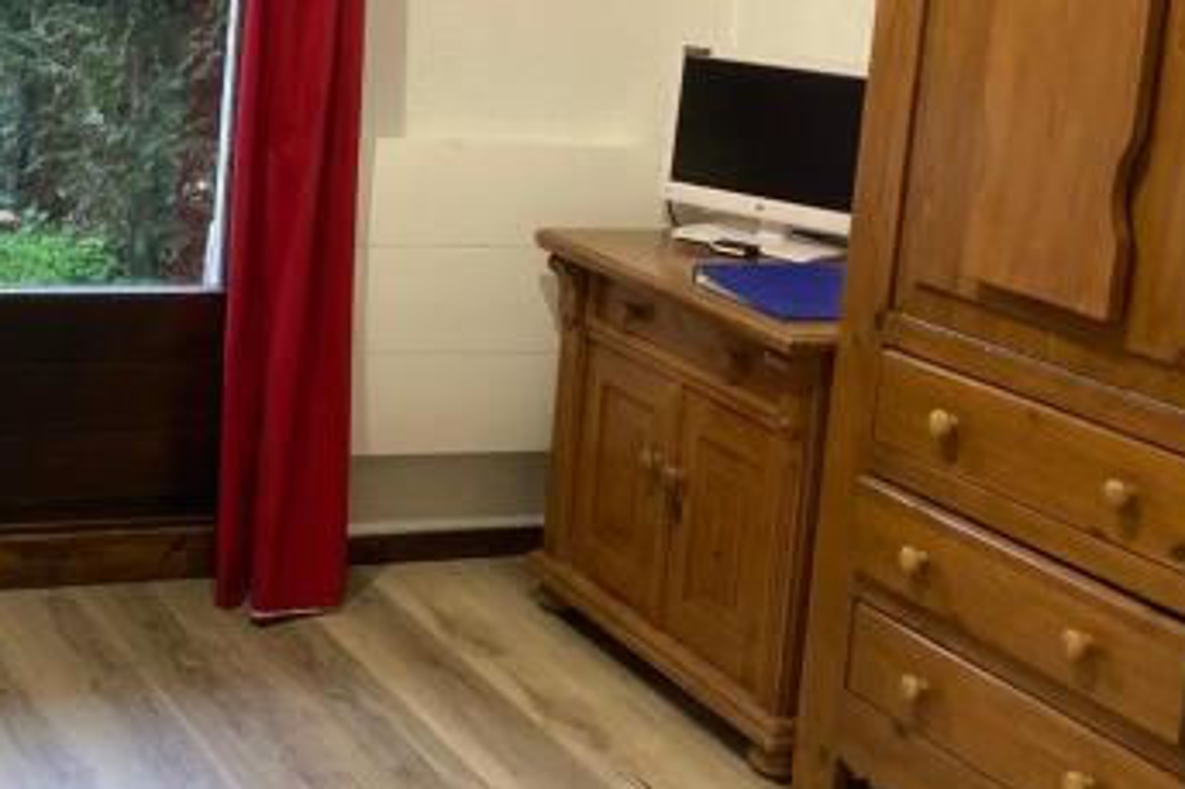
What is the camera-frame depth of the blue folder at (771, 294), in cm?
332.6
